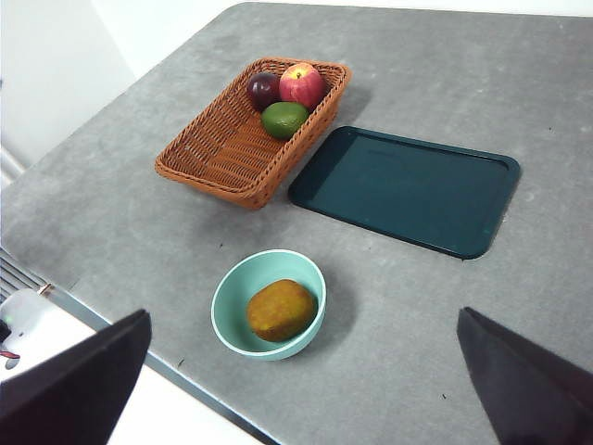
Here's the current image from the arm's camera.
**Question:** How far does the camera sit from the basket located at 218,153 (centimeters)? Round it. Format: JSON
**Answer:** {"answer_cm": 67}

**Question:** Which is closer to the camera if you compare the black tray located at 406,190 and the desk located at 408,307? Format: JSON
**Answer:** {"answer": "desk"}

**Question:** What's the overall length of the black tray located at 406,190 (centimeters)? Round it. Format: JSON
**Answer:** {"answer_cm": 27}

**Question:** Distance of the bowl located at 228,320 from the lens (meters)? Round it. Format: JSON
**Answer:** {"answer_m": 0.44}

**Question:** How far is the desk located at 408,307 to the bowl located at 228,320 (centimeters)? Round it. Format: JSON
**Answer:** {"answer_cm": 19}

